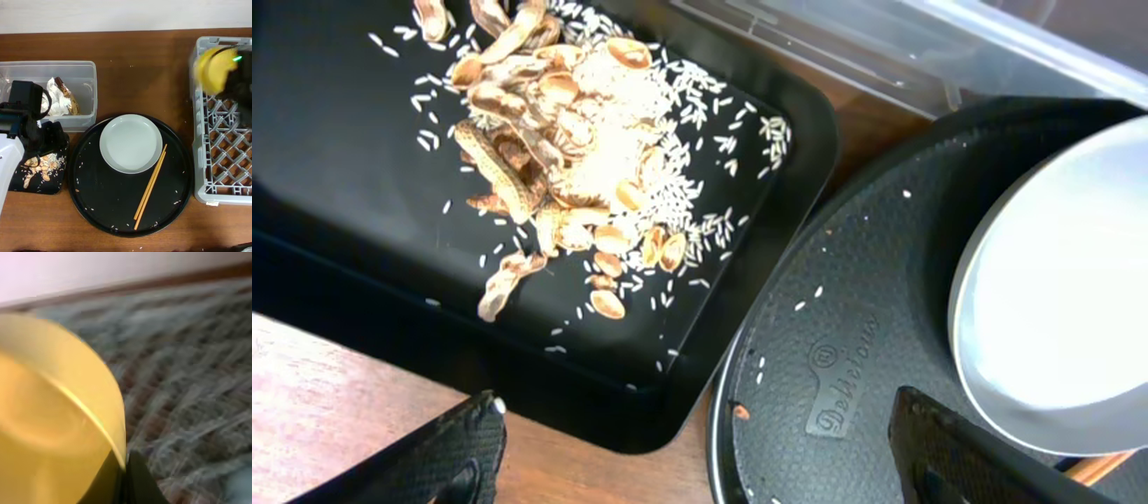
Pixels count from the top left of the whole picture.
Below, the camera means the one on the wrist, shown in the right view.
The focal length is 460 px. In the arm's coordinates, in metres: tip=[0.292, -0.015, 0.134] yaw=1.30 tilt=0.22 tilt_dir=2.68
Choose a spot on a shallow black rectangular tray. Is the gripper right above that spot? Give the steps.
Shallow black rectangular tray: at (336, 210)
Going straight down, the gripper lands at: (687, 253)
Gap right in the picture ≈ -0.167 m
Gap up in the picture ≈ 0.022 m
Picture right, in the arm's axes = (cos(yaw), sin(yaw)) = (cos(1.30), sin(1.30)) = (0.267, 0.964)
Picture up, in the arm's axes = (-sin(yaw), cos(yaw)) = (-0.964, 0.267)
Move = gap right × picture right + gap up × picture up = -0.167 × (0.267, 0.964) + 0.022 × (-0.964, 0.267) = (-0.066, -0.155) m
New position = tip + move = (0.292, -0.015) + (-0.066, -0.155) = (0.226, -0.170) m
Length of the move = √((-0.066)² + (-0.155)²) = 0.168 m
Lined up (within 0.02 m)? 0.168 ≥ 0.02, so no
